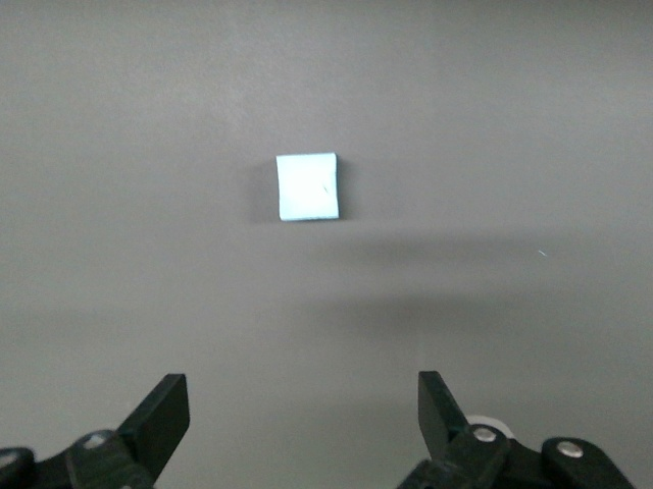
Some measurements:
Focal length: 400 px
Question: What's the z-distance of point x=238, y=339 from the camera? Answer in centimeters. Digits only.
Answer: 48.9

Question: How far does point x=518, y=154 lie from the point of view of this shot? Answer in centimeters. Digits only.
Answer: 43.3

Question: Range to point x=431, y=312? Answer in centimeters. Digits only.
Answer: 47.7

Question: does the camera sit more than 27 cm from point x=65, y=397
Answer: yes

